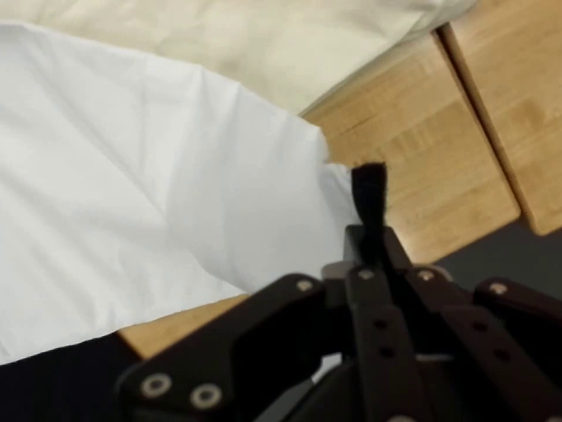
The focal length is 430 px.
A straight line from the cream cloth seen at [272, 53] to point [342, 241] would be 22.9 cm long.
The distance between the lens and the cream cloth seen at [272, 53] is 34.5 cm.
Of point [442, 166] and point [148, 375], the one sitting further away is point [442, 166].
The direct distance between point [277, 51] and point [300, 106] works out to 4.7 cm.
